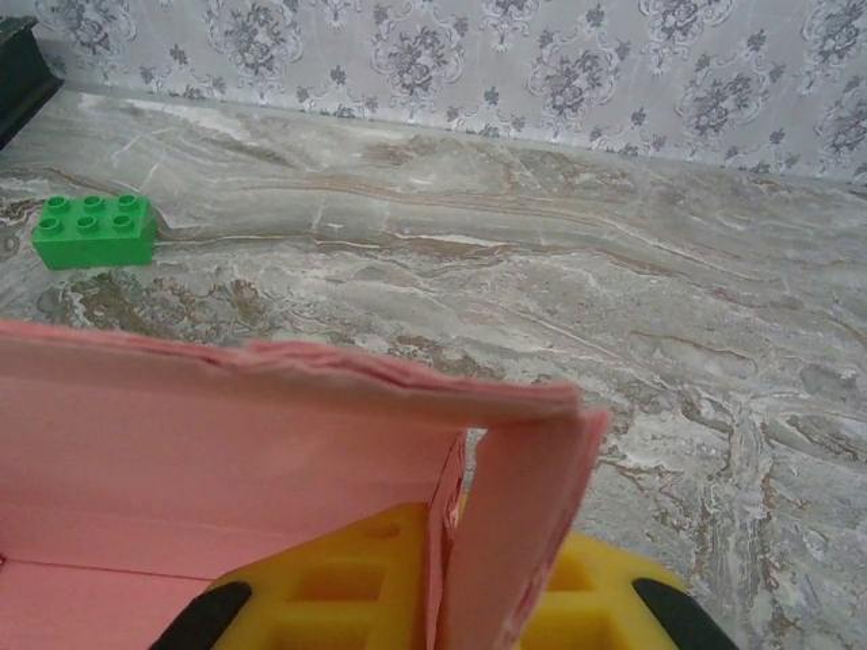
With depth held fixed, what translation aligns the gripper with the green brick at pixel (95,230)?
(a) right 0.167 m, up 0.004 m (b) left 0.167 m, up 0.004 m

b

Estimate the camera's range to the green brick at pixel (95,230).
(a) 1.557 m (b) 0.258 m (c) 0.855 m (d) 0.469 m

b

